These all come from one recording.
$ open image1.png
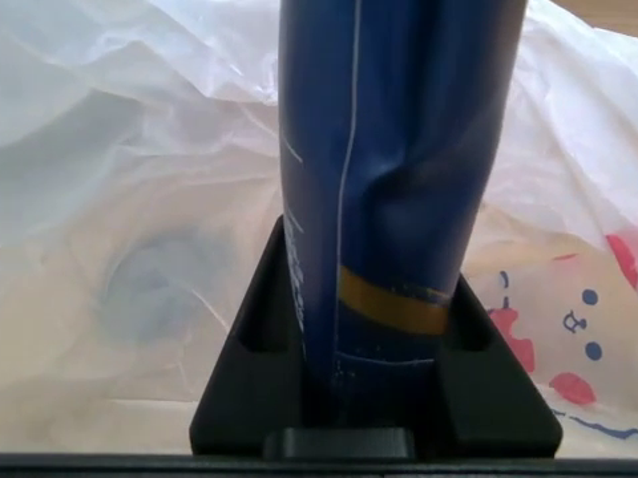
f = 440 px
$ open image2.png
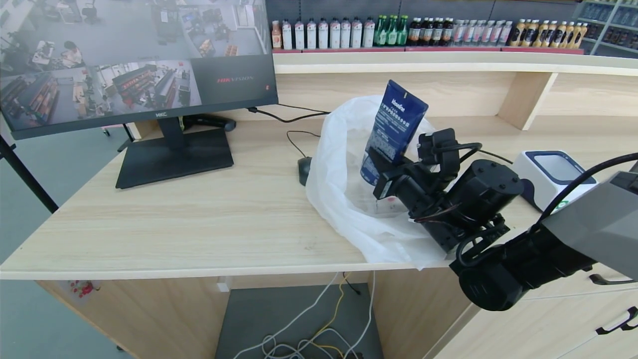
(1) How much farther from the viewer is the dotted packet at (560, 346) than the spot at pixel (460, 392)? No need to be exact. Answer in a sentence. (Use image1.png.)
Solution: Taking the spot at pixel (460, 392) as the reference, the dotted packet at (560, 346) is farther away by 12 cm.
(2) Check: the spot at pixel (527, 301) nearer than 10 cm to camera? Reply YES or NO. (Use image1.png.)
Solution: NO.
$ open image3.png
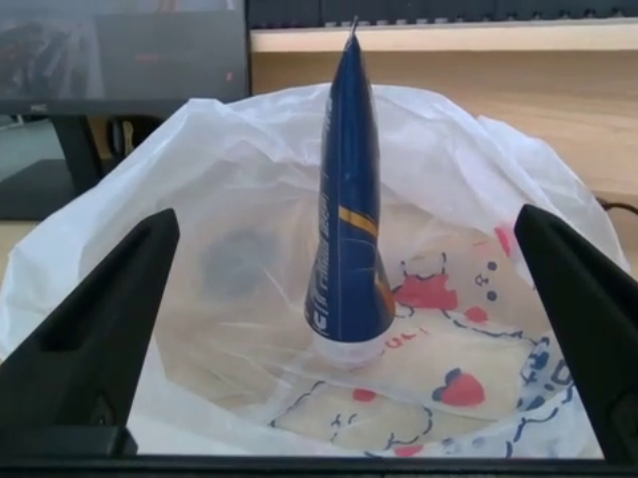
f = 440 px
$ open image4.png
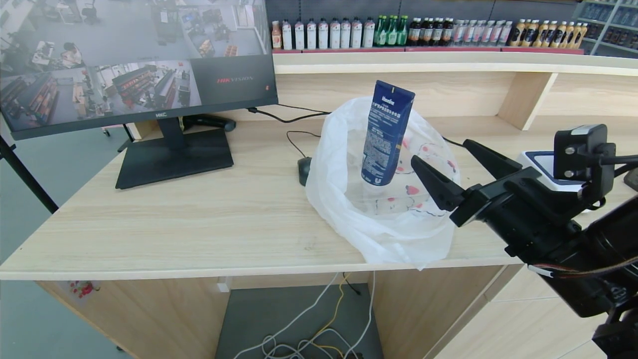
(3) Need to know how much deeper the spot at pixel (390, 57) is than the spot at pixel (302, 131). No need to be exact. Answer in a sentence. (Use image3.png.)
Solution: Compared with the spot at pixel (302, 131), the spot at pixel (390, 57) is farther from the lens by 23 cm.
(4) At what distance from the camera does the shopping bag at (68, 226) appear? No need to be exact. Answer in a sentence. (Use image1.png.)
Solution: The shopping bag at (68, 226) lies at roughly 16 cm from the camera.
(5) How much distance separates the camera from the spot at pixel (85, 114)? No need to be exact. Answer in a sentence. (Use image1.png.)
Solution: The spot at pixel (85, 114) lies at roughly 14 cm from the camera.
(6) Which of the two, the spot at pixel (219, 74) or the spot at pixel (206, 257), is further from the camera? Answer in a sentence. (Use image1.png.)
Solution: Between the spot at pixel (219, 74) and the spot at pixel (206, 257), the one lying at greater depth is the spot at pixel (206, 257).
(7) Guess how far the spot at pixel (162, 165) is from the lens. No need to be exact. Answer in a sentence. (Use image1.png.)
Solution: From where the picture was taken, the spot at pixel (162, 165) is about 17 cm away.
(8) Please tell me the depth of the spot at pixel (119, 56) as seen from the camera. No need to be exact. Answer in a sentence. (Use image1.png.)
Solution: The range from the camera to the spot at pixel (119, 56) is 13 cm.
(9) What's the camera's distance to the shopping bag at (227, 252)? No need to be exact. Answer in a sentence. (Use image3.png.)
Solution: The picture puts the shopping bag at (227, 252) at a depth of 33 cm.
